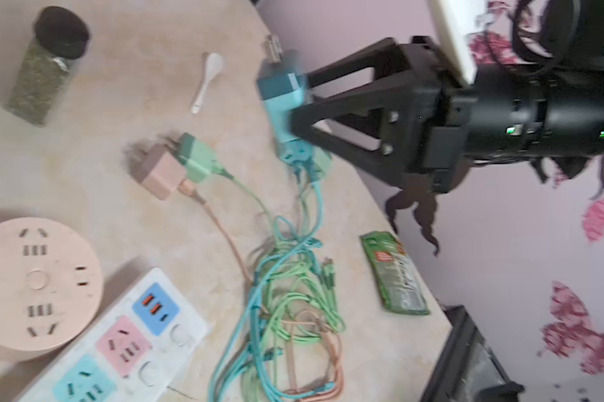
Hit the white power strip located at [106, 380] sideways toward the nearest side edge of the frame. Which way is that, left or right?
left
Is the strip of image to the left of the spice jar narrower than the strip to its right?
yes
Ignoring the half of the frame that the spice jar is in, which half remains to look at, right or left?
right
